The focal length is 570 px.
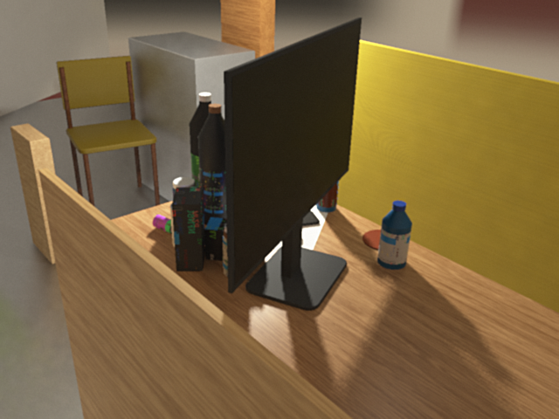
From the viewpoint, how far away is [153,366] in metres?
1.102

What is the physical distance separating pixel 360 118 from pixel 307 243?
0.671 metres

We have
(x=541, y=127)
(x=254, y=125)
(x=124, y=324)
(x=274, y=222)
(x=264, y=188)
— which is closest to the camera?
(x=254, y=125)

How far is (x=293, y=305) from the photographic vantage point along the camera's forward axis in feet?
3.827

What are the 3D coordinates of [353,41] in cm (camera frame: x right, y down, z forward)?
(16.4, -37.4, 125.9)

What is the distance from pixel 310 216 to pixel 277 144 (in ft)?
1.791

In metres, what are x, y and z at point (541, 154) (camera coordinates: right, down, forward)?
(0.678, -0.141, 1.467)

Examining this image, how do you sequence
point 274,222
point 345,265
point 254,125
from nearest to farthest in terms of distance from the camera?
point 254,125, point 274,222, point 345,265

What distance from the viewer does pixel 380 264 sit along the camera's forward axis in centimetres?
132.0

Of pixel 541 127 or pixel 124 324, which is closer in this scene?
pixel 124 324

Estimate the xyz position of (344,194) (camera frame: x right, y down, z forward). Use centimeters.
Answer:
(23.8, -5.6, 207.4)

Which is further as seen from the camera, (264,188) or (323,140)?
(323,140)

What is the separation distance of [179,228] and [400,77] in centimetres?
89.7

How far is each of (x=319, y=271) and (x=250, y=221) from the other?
362mm

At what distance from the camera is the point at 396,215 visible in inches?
49.74

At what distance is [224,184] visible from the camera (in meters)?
1.419

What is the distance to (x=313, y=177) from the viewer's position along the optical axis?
120.8 cm

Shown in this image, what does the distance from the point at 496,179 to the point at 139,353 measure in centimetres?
106.3

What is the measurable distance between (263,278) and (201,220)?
0.186 m

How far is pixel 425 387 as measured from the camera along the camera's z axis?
0.976 m

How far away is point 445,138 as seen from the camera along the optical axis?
1676 mm

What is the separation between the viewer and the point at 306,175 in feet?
3.820
